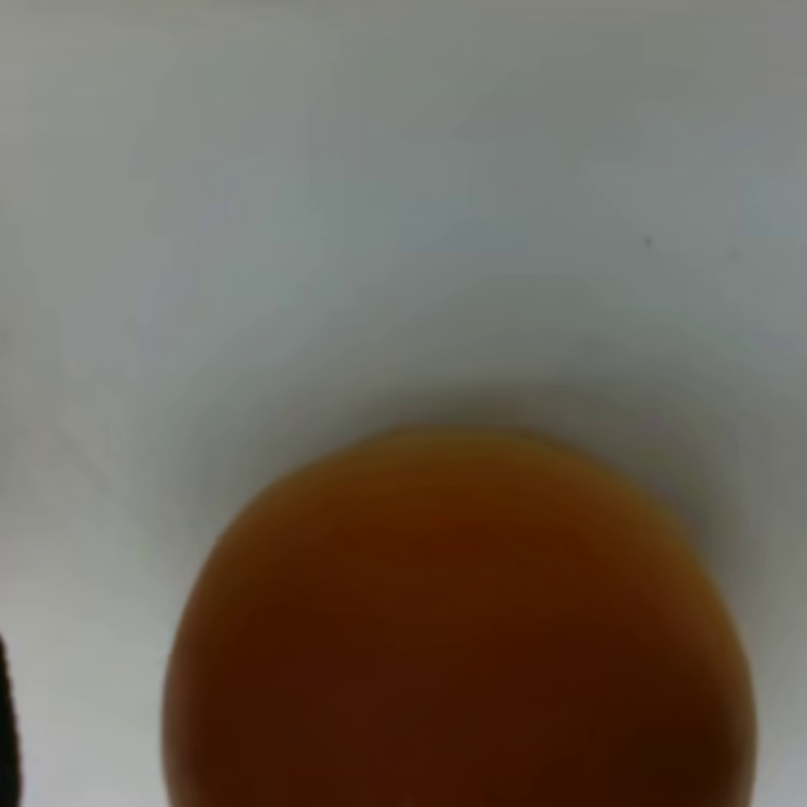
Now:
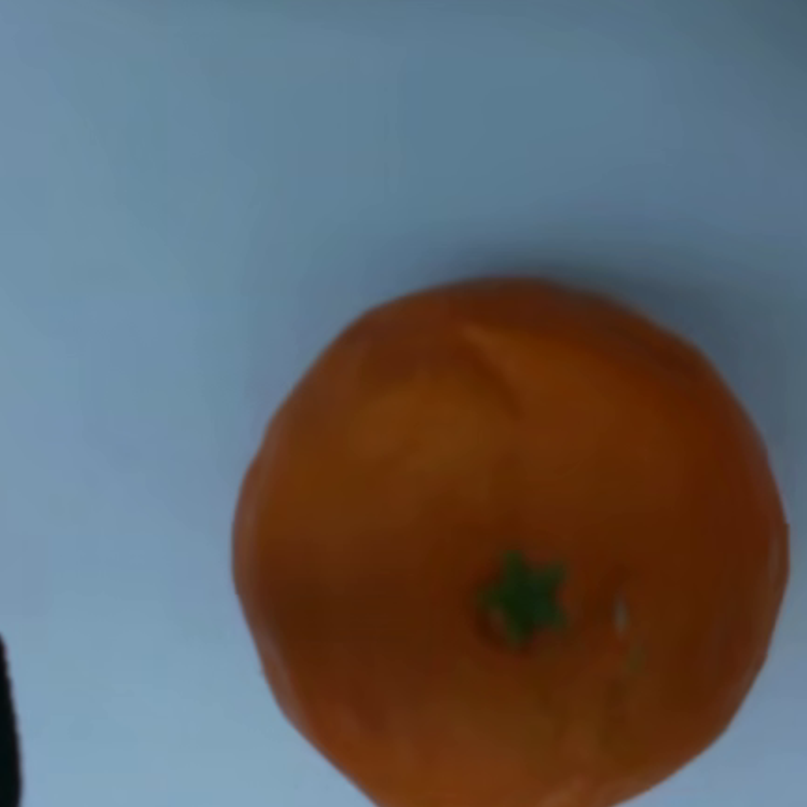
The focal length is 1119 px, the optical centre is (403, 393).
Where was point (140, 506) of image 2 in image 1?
out of view
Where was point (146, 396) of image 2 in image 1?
out of view
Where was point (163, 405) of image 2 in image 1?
out of view
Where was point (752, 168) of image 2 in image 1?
out of view
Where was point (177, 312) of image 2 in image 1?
out of view
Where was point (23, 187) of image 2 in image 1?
out of view
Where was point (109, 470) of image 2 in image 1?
out of view
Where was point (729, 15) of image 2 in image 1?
out of view
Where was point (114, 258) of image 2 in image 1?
out of view
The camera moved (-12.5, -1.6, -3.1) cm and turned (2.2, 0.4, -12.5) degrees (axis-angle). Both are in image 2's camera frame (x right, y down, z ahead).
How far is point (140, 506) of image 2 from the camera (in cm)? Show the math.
Match in image 1: out of view, so can't triangulate
Depth ≈ 19.4 cm
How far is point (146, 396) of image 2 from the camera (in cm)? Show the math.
Match in image 1: out of view, so can't triangulate
Depth ≈ 19.3 cm
